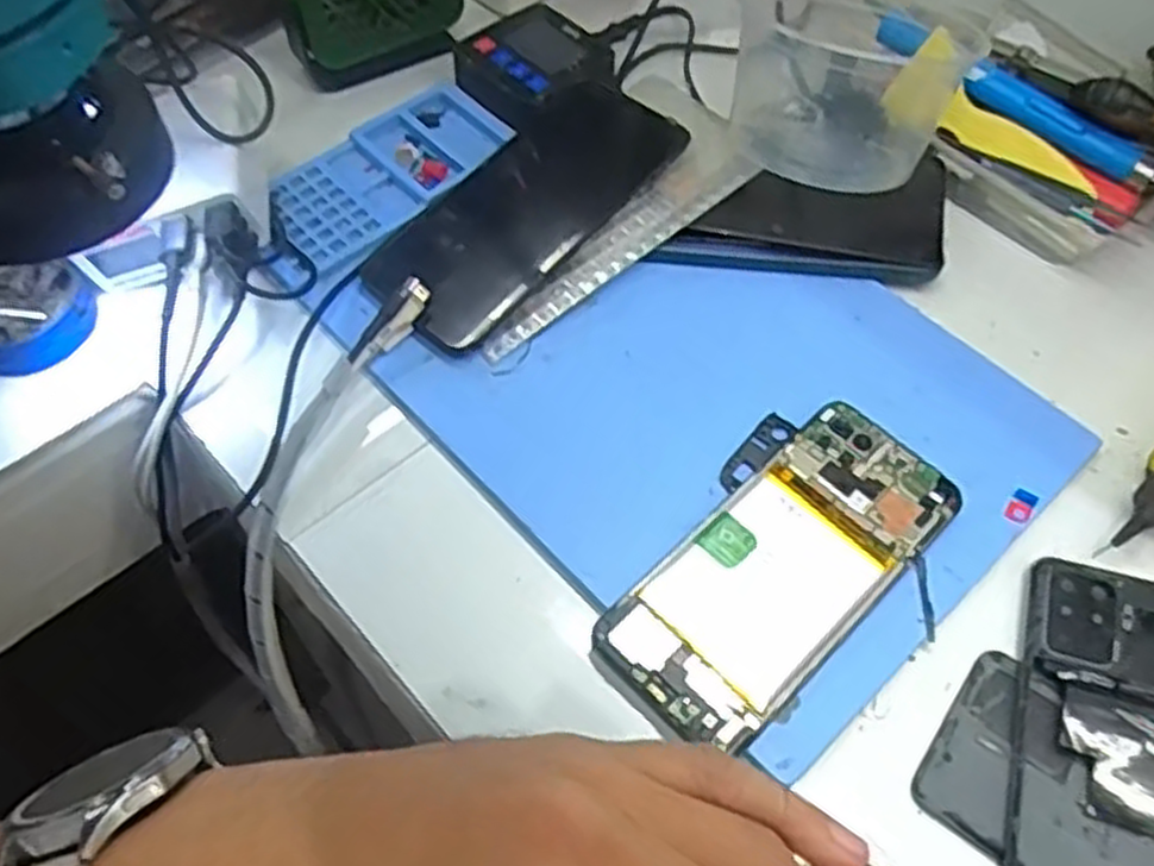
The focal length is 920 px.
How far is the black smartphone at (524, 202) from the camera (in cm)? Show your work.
Edge pixels: (416, 328), (650, 109)
Actual span across the line of sight: about 16.1 cm
Apparent span = sqrt((650 - 416)^2 + (328 - 109)^2) = 320 px
Distance from the camera = focal length * actual span / apparent span = 920 * 16.1 / 320 = 46.3 cm
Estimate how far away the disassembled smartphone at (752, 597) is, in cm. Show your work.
Edge pixels: (642, 712), (907, 447)
Actual span across the line of sight: about 15.0 cm
Apparent span = sqrt((907 - 642)^2 + (712 - 447)^2) = 375 px
Distance from the camera = focal length * actual span / apparent span = 920 * 15.0 / 375 = 36.8 cm
